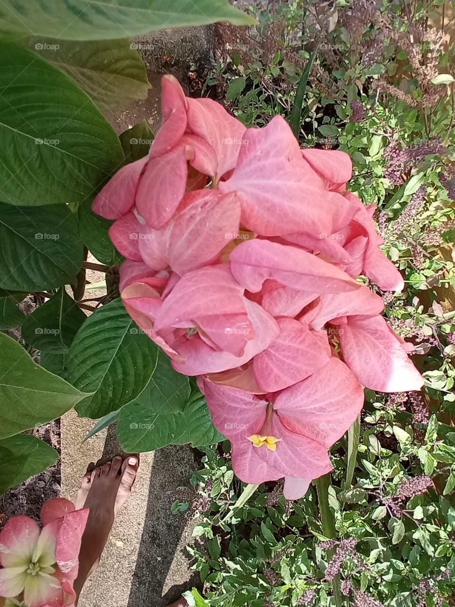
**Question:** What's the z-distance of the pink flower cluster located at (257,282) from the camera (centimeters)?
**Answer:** 28.0 centimeters.

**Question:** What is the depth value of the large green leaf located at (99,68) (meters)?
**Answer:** 0.379 meters.

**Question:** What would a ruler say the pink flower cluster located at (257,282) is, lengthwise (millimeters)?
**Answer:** 214 millimeters.

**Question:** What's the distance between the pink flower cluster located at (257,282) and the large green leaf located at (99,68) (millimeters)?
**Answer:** 199 millimeters.

